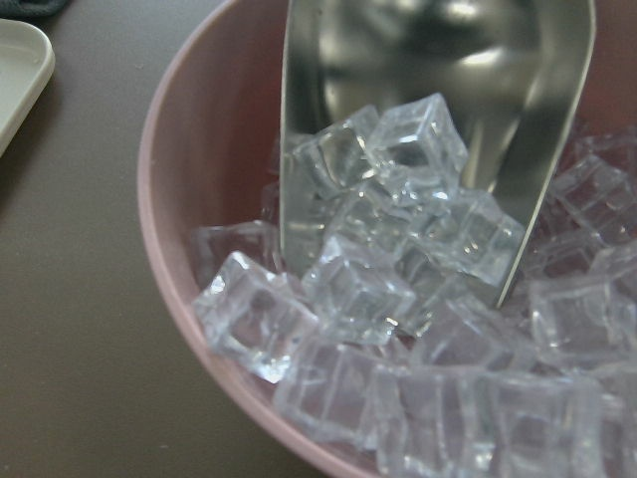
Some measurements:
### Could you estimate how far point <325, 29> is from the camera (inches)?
It's 6.4 in away.

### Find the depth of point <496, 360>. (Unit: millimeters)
Roughly 124 mm.

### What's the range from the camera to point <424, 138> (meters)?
The camera is 0.156 m from point <424, 138>.

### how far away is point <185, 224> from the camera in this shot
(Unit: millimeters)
Estimated at 157 mm.

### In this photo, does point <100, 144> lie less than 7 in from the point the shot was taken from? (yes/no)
No

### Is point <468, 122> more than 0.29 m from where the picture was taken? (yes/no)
No

